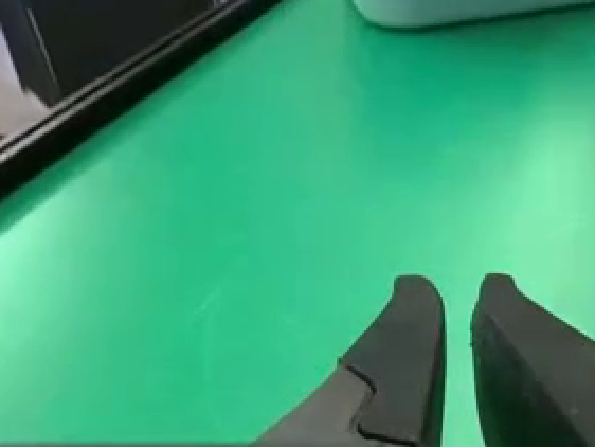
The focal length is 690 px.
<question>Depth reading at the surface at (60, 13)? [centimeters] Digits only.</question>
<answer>194.5</answer>
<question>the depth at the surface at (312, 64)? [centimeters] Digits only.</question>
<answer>47.8</answer>
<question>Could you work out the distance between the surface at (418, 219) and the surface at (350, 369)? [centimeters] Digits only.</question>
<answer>25.6</answer>
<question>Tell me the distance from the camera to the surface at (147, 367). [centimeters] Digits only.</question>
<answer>27.8</answer>
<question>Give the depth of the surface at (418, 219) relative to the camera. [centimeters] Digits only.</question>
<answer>32.3</answer>
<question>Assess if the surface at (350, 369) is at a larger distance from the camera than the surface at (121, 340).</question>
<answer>Nope.</answer>
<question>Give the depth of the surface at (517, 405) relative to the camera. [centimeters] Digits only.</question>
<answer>7.6</answer>
